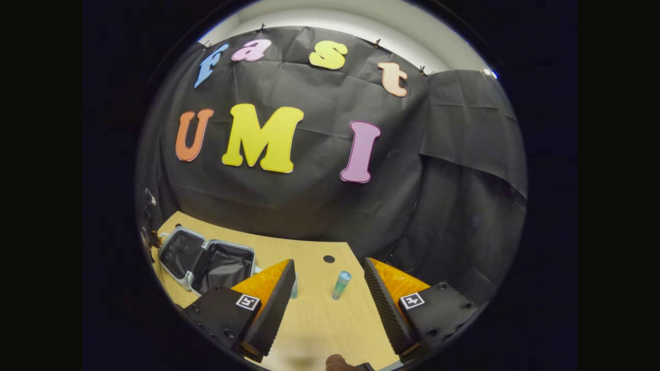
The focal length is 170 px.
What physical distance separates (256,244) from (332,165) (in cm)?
55.7

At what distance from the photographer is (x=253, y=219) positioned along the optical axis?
2.567 ft

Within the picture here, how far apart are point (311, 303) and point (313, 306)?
1.4cm

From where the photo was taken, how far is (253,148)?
670 mm

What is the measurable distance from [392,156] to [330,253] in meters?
0.667

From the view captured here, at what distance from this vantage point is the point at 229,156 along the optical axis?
0.657 meters

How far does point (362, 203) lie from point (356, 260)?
342 millimetres

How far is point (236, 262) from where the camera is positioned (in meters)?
0.538

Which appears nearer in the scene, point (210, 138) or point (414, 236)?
point (210, 138)

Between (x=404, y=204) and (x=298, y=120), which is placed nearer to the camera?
(x=298, y=120)

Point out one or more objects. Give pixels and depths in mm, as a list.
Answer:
- small teal-capped bottle [341,285]: 482 mm

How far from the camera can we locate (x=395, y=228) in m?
1.014

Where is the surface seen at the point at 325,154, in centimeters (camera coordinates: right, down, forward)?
(-0.7, -24.1, 74.1)

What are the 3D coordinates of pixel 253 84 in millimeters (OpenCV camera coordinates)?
(-351, -631, 560)

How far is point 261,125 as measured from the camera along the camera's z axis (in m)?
0.650

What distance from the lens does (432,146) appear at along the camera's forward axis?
81.7 cm

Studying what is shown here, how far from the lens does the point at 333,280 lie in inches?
24.95
